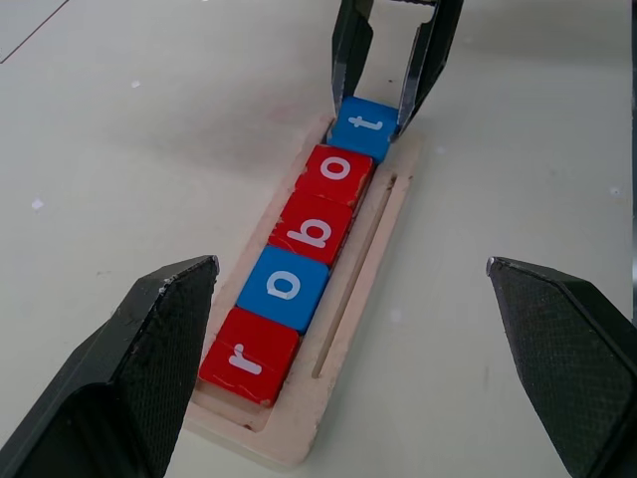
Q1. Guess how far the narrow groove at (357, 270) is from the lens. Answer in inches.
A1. 7.0

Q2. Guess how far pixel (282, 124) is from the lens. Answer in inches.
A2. 8.9

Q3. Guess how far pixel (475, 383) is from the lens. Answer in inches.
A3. 6.1

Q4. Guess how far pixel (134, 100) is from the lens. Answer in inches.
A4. 9.5

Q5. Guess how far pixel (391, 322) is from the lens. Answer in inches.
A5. 6.6

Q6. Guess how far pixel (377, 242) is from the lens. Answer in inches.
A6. 7.2

